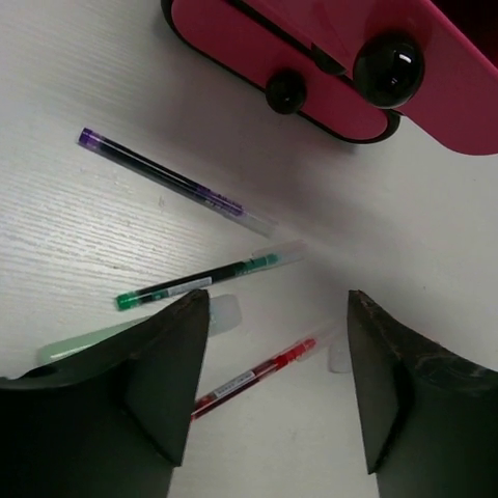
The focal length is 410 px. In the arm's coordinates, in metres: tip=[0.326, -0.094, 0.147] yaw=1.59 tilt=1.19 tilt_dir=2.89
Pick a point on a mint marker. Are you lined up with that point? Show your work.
Mint marker: at (288, 253)
Where the gripper would land if lowered straight down: (164, 317)
Error right in the picture ≈ 0.092 m
Error up in the picture ≈ 0.053 m
Picture right, in the arm's axes = (cos(yaw), sin(yaw)) = (cos(1.59), sin(1.59)) = (-0.019, 1.000)
Picture up, in the arm's axes = (-sin(yaw), cos(yaw)) = (-1.000, -0.019)
Move = error right · picture right + error up · picture up = 0.092 · (-0.019, 1.000) + 0.053 · (-1.000, -0.019) = (-0.055, 0.091) m
New position = tip + move = (0.326, -0.094) + (-0.055, 0.091) = (0.271, -0.003) m
Distance to move = √((-0.055)² + 0.091²) = 0.106 m
Lined up (within 0.02 m)? 0.106 ≥ 0.02, so no
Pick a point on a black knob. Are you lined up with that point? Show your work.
Black knob: at (389, 66)
Where the gripper would land if lowered straight down: (164, 317)
Error right in the picture ≈ 0.036 m
Error up in the picture ≈ 0.095 m
Picture right, in the arm's axes = (cos(yaw), sin(yaw)) = (cos(1.59), sin(1.59)) = (-0.019, 1.000)
Picture up, in the arm's axes = (-sin(yaw), cos(yaw)) = (-1.000, -0.019)
Move = error right · picture right + error up · picture up = 0.036 · (-0.019, 1.000) + 0.095 · (-1.000, -0.019) = (-0.096, 0.034) m
New position = tip + move = (0.326, -0.094) + (-0.096, 0.034) = (0.230, -0.060) m
Distance to move = √((-0.096)² + 0.034²) = 0.102 m
Lined up (within 0.02 m)? 0.102 ≥ 0.02, so no
